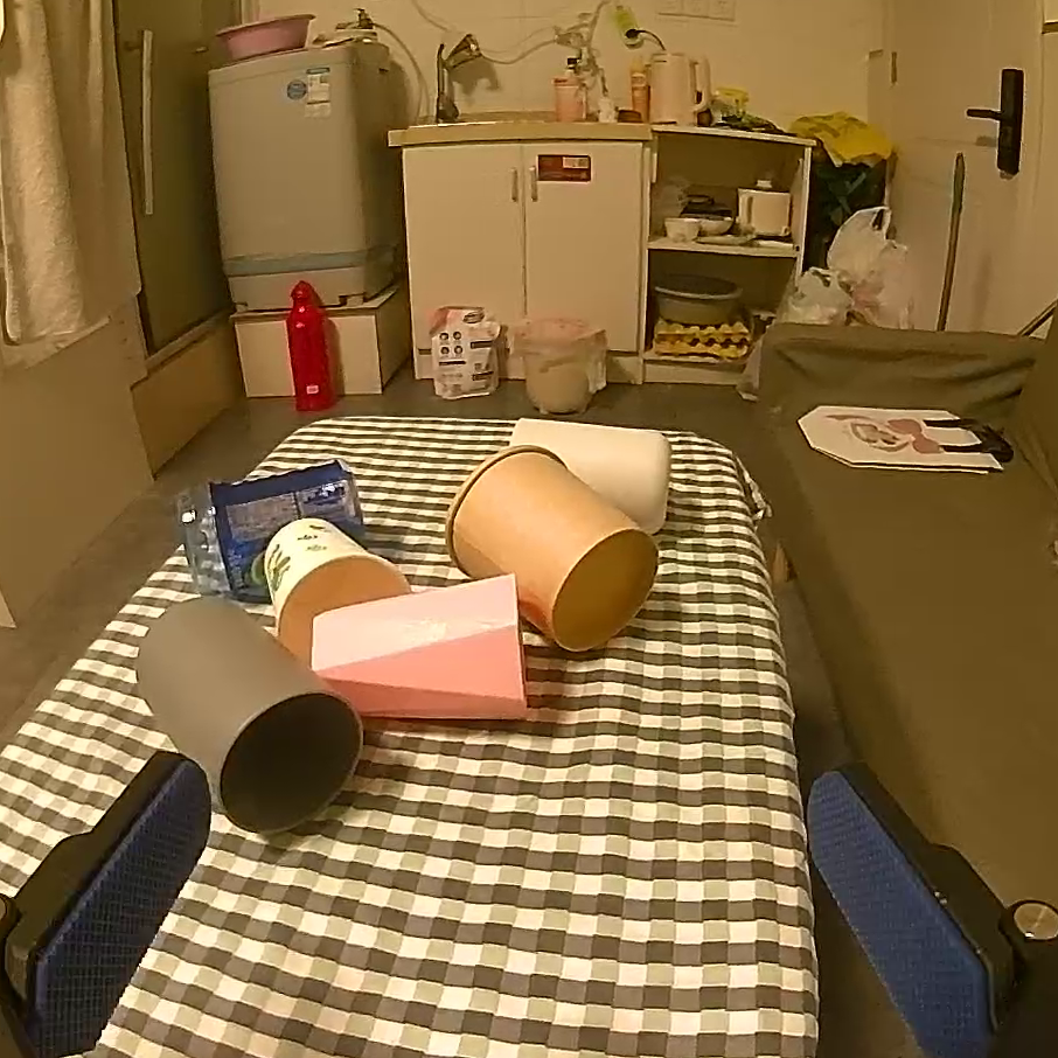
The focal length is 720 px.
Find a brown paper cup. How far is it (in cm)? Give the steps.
Location: (522, 520)
Edge pixels: (468, 477), (631, 617)
Size in the image = sqrt((631 - 468)**2 + (617 - 477)**2) = 215 px
Real size ~ 11.3 cm
Depth = focal length * real size / size in the image = 720 * 11.3 / 215 = 37.8 cm
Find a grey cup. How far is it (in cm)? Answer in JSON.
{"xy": [276, 740], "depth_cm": 30.3}
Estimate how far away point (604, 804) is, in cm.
28.8
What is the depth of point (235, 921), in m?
0.238
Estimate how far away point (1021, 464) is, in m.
0.993
